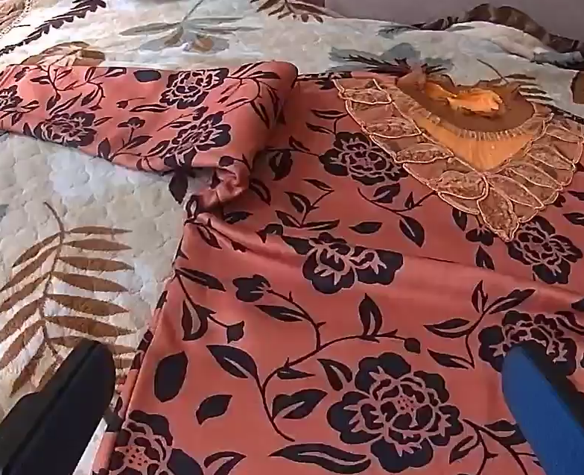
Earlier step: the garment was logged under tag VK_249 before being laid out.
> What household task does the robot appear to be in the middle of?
folding a garment
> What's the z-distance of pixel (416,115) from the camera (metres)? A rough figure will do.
I'd estimate 0.42 m.
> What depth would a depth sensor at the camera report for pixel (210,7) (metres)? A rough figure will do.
The depth is 0.57 m.
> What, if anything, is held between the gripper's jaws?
nothing
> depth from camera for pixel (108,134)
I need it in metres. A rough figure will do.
Close to 0.38 m.
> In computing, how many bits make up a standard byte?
eight
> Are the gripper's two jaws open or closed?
open
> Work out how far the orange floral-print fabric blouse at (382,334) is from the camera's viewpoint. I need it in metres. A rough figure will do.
I'd say 0.27 m.
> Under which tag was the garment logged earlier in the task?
VK_249
